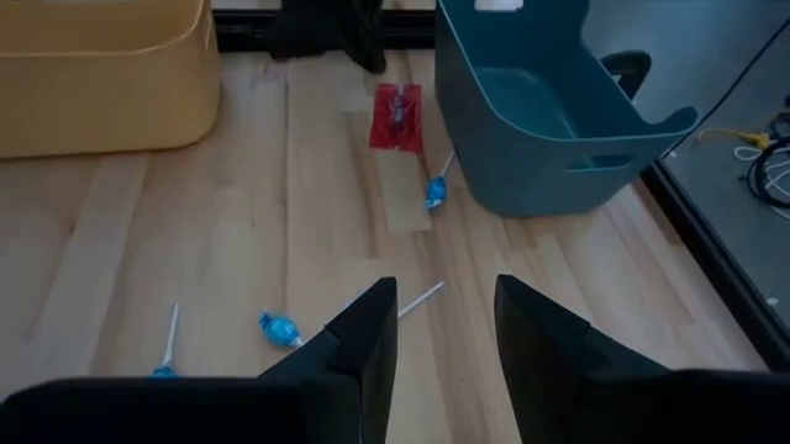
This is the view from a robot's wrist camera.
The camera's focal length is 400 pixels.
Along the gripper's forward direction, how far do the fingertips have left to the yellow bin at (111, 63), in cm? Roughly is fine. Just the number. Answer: 24
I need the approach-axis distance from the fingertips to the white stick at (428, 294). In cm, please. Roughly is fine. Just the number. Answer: 20
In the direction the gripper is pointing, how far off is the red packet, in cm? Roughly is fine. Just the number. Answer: 37
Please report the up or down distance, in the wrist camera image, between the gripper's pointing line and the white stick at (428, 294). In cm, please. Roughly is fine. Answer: down by 12
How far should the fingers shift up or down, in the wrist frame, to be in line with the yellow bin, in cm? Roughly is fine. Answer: up by 6
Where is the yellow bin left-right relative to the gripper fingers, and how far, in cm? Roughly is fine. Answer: left by 24
